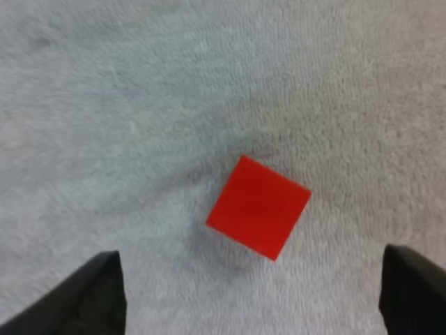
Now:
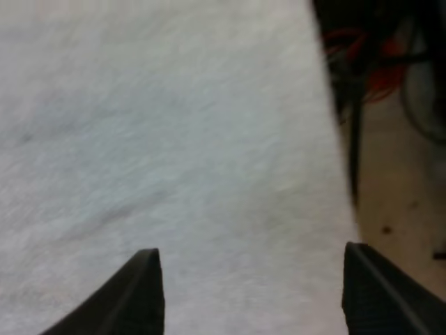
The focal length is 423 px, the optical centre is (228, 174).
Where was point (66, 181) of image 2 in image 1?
[104, 118]
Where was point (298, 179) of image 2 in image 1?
out of view
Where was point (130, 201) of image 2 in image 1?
[201, 162]
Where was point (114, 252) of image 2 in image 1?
[174, 239]
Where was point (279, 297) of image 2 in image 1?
out of view
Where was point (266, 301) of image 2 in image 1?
out of view
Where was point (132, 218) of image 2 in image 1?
[202, 189]
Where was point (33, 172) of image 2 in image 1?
[53, 97]
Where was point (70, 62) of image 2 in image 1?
out of view
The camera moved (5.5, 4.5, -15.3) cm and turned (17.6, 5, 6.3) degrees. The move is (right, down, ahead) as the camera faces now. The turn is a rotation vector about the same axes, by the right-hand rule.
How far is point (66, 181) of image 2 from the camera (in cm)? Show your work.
Match in image 1: (104, 118)
Lens distortion: small
With the camera's turn undone = (104, 118) rotated by (-17.6, -5, -6.3) degrees = (62, 266)
Disparity in y = 266 − 181 = 85 px
Pixels from centre = 266 − 174 = 92 px
Depth = (focal length × move down − pixels from centre × move ahead) ÷ disparity = (423 × 4.5 − 92 × (-15.3)) ÷ 85 = (1903.5 − (-1407.6)) ÷ 85 = 3311.1 ÷ 85 = 39.0 cm
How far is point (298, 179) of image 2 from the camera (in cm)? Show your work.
Match in image 1: out of view, so can't triangulate
Estimated depth ≈ 39.3 cm
